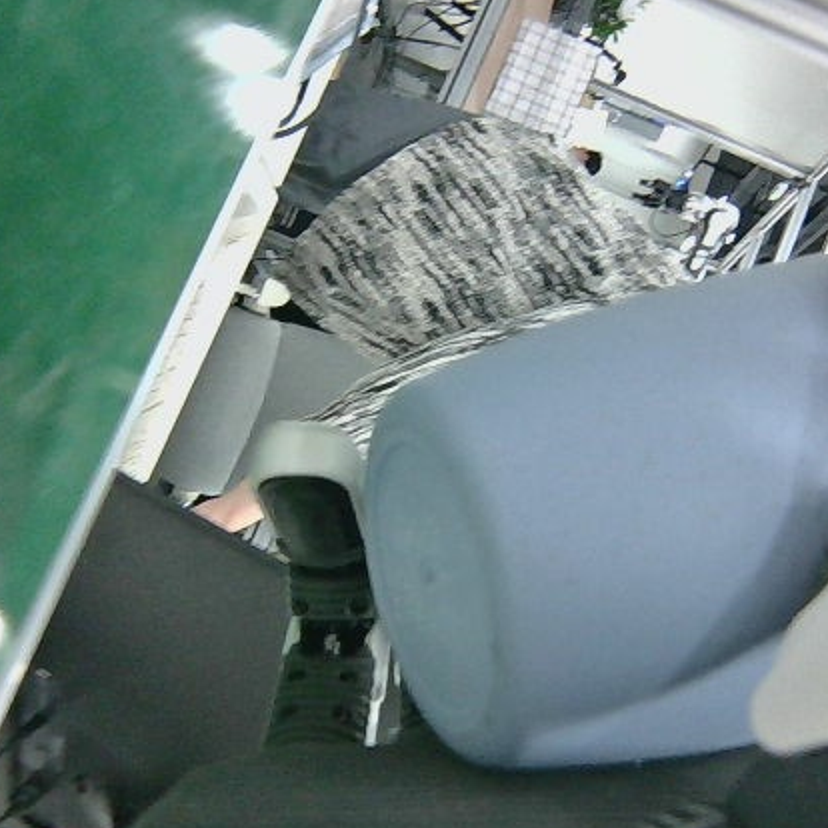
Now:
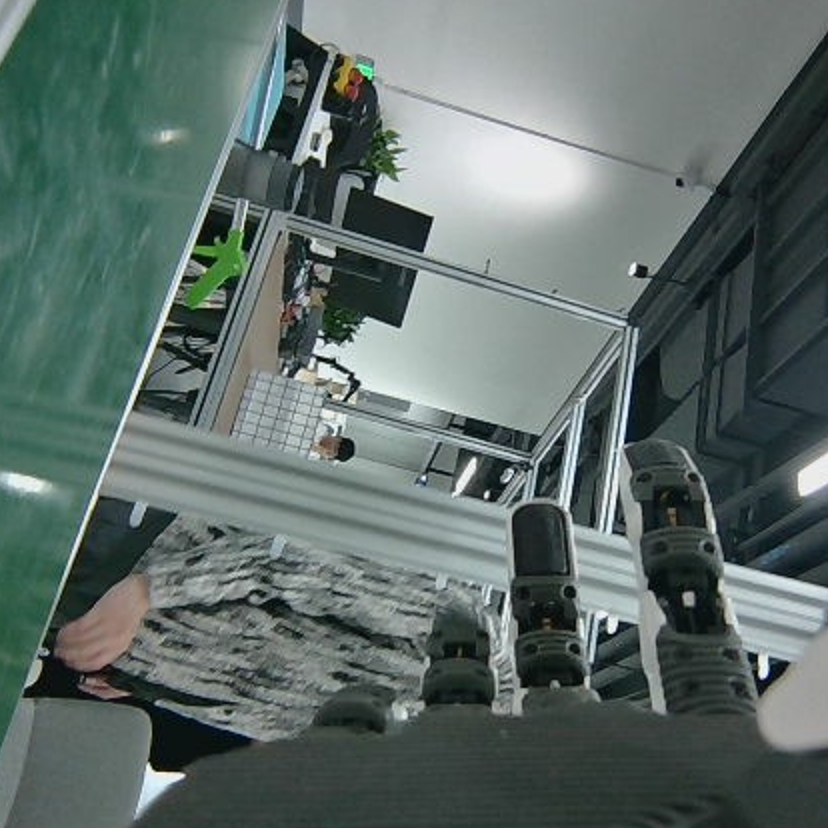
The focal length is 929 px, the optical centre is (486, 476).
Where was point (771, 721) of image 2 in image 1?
on the gripper
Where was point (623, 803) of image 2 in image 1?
on the gripper
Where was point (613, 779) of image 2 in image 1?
on the gripper
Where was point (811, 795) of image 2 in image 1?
on the gripper
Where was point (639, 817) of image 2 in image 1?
on the gripper
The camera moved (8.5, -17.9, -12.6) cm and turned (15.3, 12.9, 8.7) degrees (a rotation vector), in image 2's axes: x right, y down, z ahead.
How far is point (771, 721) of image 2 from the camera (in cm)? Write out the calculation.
In image 1: it moves with the camera, so can't triangulate
Depth by eye ≈ 8.9 cm
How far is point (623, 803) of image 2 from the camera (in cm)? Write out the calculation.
In image 1: it moves with the camera, so can't triangulate
Depth by eye ≈ 9.2 cm
